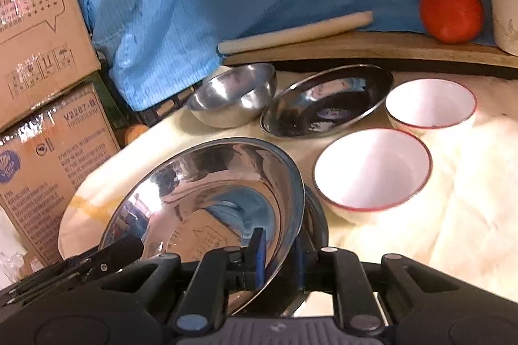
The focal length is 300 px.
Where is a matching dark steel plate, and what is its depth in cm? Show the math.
Location: (327, 101)
Endpoints: (264, 131), (391, 74)
Size in the image = √((391 - 264)² + (131 - 74)²) = 139 px
Real size ≈ 15.0 cm
Distance = focal length × real size / size in the image = 300 × 15.0 / 139 = 32.4 cm
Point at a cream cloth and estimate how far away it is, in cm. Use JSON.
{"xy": [494, 208], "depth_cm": 14.2}
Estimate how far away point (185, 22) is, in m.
0.394
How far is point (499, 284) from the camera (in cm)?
10.8
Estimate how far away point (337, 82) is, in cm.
34.3
